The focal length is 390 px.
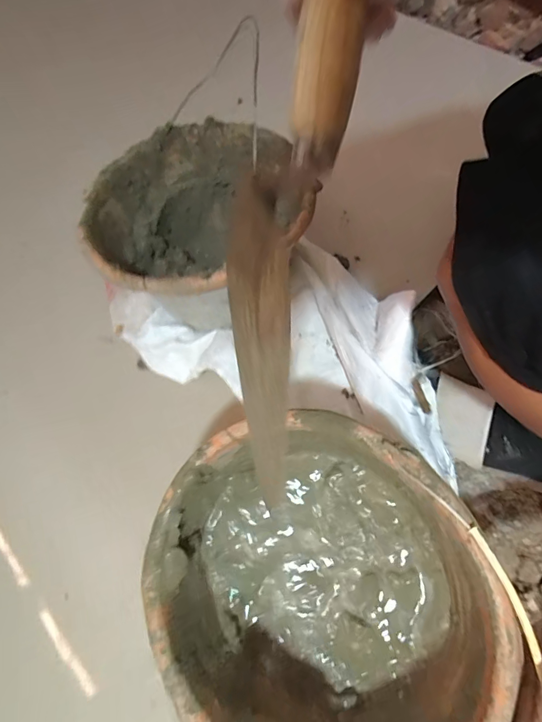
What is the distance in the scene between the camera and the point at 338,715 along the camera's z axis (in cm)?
35.7

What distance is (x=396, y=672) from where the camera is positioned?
365mm

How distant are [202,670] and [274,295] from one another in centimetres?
32.5

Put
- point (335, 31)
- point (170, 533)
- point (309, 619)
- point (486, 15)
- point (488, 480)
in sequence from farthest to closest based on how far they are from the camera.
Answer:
point (486, 15)
point (488, 480)
point (309, 619)
point (170, 533)
point (335, 31)

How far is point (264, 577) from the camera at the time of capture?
40.5 centimetres

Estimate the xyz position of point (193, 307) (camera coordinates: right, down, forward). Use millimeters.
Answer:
(-107, -77, 541)

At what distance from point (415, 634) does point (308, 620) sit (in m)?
0.100

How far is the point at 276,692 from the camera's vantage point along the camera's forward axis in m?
0.365

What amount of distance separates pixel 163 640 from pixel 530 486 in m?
0.471

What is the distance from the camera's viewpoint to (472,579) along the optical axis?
0.300 metres

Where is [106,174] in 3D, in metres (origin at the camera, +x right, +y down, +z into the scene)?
(-0.210, -0.242, 0.493)

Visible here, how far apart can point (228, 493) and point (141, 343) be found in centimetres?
28.9

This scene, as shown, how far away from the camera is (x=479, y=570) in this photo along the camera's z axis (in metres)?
0.288

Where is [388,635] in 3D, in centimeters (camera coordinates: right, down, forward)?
(11.0, 25.1, 36.9)

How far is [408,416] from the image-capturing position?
0.442 m

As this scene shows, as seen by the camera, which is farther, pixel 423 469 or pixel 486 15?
pixel 486 15

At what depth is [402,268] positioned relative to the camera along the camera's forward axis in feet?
2.194

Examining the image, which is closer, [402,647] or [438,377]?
[402,647]

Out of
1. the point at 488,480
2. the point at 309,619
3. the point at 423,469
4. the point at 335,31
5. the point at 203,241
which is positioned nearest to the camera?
the point at 335,31

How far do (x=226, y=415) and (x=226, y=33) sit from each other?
0.453 meters

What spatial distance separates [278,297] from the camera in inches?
6.35

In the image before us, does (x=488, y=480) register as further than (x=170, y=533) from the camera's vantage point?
Yes

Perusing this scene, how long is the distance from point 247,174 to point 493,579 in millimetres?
551
